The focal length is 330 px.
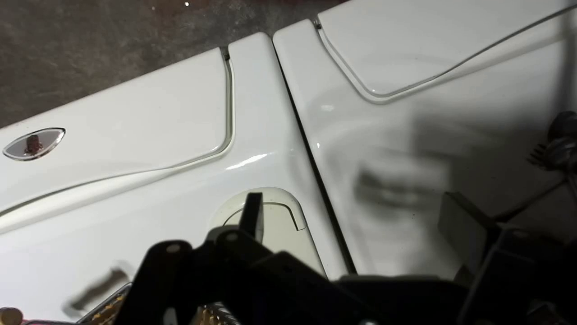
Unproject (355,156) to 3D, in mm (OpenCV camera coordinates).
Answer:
(80, -10, 407)

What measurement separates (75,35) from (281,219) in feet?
4.089

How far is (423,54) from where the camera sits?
0.393m

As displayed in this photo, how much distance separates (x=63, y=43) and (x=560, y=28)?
57.68 inches

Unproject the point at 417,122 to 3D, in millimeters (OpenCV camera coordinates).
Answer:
(151, -50, 394)

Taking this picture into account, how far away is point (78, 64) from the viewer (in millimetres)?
1255

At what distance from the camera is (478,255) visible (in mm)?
129

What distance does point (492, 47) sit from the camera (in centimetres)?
38.0

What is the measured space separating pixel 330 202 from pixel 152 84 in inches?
11.37

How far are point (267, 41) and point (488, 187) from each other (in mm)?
336

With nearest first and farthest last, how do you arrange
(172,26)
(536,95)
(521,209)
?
(536,95), (521,209), (172,26)

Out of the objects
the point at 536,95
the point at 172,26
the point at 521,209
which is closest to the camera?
the point at 536,95

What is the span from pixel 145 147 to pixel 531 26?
0.482 m

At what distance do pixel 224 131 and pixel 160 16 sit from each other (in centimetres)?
100.7

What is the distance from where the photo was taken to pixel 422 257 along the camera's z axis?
45.0 cm

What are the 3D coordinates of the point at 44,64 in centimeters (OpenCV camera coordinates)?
(-93.4, -37.8, 125.8)

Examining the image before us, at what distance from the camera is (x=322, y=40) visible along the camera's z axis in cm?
42.3

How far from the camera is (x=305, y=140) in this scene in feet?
1.366

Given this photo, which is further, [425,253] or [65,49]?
[65,49]

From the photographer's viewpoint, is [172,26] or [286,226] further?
[172,26]

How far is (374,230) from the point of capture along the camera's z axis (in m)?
0.439

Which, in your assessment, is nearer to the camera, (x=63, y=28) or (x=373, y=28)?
(x=373, y=28)

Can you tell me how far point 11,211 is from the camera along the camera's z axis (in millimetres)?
443
